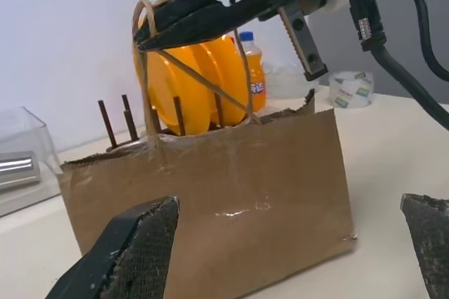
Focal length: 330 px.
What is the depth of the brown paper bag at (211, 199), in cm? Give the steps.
Actual span ≈ 12.3 cm
Endpoints: (193, 137), (239, 296)
Span in the image = sqrt((239 - 193)^2 + (296 - 137)^2) = 166 px
Depth = focal length * actual span / span in the image = 330 * 12.3 / 166 = 24.5 cm
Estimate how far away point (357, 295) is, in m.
0.248
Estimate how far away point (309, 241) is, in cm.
26.4
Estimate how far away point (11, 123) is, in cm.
51.9
